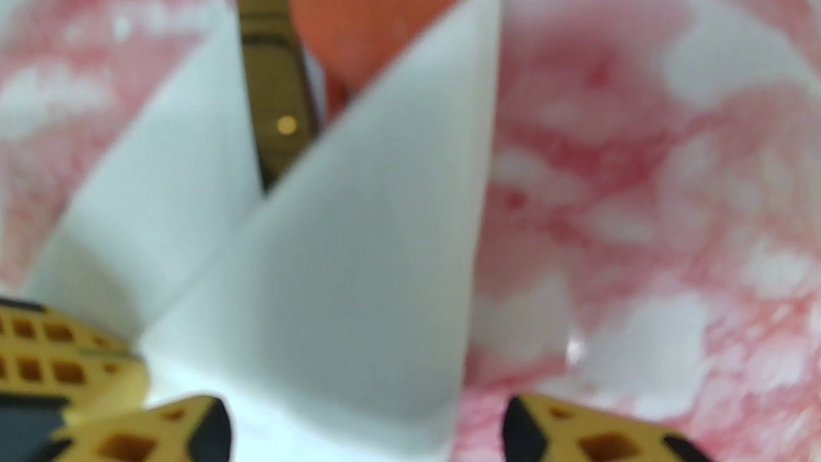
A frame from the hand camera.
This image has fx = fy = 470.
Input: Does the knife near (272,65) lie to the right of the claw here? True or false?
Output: False
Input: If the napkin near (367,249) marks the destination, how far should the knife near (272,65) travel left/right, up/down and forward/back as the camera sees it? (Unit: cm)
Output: 2.2cm right / 4.2cm down / 0.2cm back
